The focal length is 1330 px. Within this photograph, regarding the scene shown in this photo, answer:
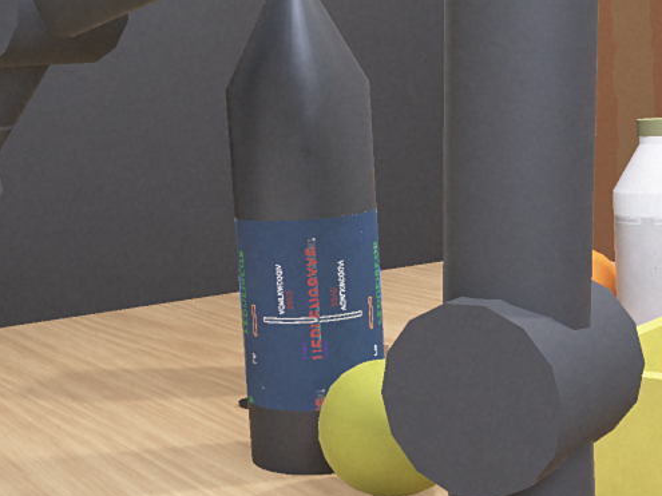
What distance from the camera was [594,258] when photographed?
1.121 m

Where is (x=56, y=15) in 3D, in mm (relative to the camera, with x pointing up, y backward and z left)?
(125, -710, 148)

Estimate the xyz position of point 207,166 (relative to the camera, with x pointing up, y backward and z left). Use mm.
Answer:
(89, -1444, 134)

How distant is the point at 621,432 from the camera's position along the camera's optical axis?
698 millimetres

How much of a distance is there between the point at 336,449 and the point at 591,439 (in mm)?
203

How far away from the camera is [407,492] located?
0.733m

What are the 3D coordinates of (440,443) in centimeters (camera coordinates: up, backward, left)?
(-7.9, -54.1, -4.5)

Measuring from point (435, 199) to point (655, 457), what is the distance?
0.923 metres

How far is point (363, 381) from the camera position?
2.400 feet

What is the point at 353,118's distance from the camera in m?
0.784

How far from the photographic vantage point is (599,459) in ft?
2.326

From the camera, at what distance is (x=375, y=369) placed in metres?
0.739

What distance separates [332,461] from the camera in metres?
0.738

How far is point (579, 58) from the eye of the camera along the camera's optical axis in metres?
0.520
